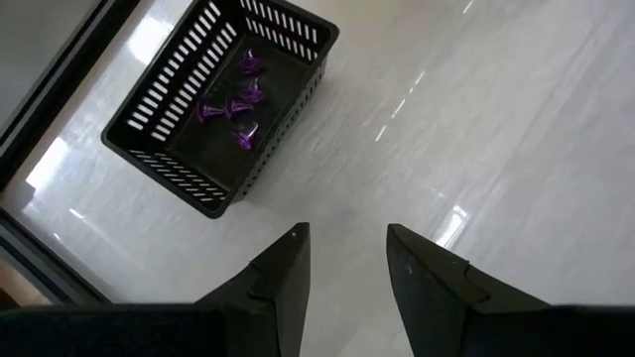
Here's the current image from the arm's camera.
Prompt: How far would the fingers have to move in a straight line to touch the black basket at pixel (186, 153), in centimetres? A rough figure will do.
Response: 21

